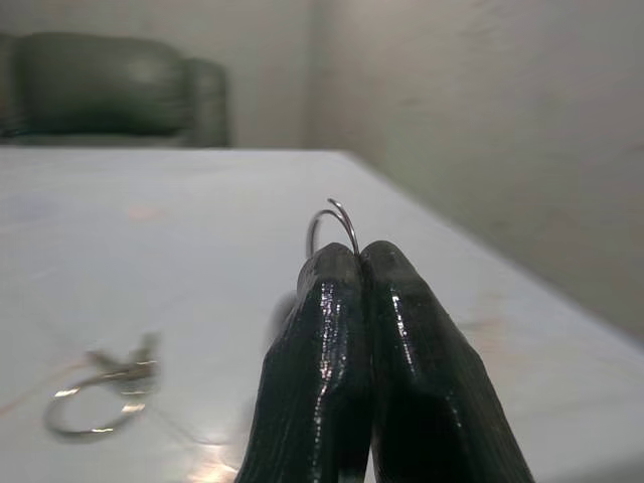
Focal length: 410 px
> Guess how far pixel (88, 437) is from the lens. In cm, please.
18.2cm.
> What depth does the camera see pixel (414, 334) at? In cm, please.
6.5cm.
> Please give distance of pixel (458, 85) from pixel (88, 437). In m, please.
0.898m.
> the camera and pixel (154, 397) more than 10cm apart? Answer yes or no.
Yes.
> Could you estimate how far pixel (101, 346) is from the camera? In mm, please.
240mm.
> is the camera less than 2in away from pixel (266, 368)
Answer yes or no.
No.
